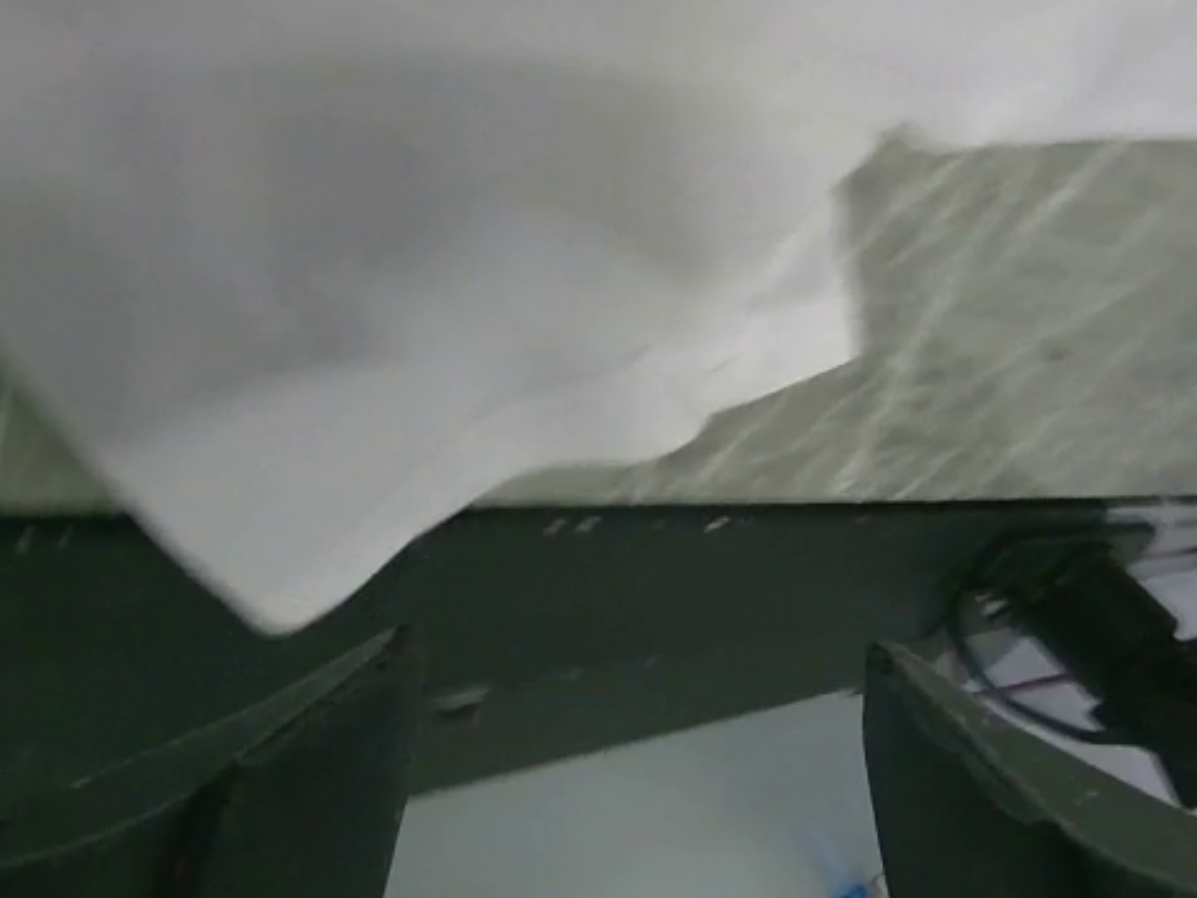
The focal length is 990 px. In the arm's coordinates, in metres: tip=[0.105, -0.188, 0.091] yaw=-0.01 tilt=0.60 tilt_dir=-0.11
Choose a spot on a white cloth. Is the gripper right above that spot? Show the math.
White cloth: pixel (345, 230)
Going straight down, the gripper lands at: (404, 332)
Error right in the image ≈ -0.005 m
Error up in the image ≈ 0.026 m
Image right, in the arm's axes = (cos(yaw), sin(yaw)) = (cos(-0.01), sin(-0.01)) = (1.000, -0.010)
Image up, in the arm's axes = (-sin(yaw), cos(yaw)) = (0.010, 1.000)
Move = error right * image right + error up * image up = -0.005 * (1.000, -0.010) + 0.026 * (0.010, 1.000) = (-0.005, 0.026) m
Target = tip + move = (0.105, -0.188) + (-0.005, 0.026) = (0.100, -0.162) m
Distance to move = sqrt((-0.005)^2 + 0.026^2) = 0.026 m
Lined up (within 0.02 m)? 0.026 >= 0.02, so no
